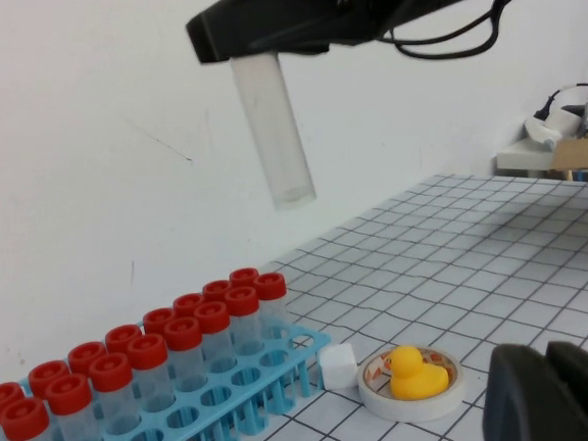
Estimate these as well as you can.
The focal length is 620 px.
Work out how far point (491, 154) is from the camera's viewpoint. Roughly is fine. Close to 137cm.
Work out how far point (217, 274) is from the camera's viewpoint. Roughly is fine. Close to 85cm.
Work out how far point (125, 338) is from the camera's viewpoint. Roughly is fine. Close to 50cm.
